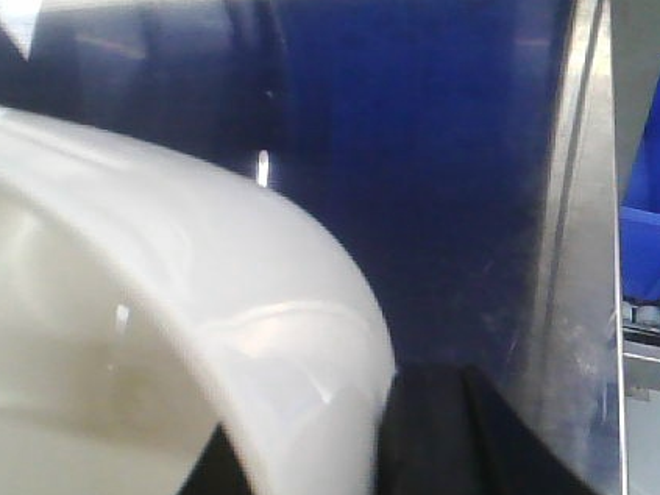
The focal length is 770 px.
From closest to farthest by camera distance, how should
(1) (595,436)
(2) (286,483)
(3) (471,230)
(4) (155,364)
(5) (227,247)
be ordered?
(2) (286,483) < (5) (227,247) < (4) (155,364) < (1) (595,436) < (3) (471,230)

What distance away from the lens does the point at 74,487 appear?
0.557 feet

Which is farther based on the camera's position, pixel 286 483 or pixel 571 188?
pixel 571 188

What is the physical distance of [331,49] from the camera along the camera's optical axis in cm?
48.1

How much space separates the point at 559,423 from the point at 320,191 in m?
0.173

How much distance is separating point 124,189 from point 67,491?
0.096 metres

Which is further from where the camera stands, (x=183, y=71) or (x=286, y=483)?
(x=183, y=71)

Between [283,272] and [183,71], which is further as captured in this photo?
[183,71]

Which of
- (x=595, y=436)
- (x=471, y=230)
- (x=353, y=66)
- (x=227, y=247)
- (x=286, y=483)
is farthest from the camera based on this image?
(x=353, y=66)

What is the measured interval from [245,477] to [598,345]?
278 mm

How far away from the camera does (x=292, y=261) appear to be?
0.113 metres

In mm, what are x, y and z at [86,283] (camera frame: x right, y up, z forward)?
(-52, -8, 170)

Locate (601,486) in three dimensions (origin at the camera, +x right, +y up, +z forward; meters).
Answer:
(0.096, -0.084, 0.276)

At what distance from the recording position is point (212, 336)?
3.34 inches

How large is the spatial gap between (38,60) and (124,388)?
1.330 feet

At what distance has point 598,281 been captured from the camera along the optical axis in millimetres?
351

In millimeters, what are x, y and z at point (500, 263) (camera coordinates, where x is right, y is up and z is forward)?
(81, -8, 367)

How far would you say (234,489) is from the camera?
8.2 cm

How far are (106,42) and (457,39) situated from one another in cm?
22.9

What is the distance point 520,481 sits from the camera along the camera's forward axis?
0.084 m

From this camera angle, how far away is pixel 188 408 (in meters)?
0.167

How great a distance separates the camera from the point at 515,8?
0.485 metres
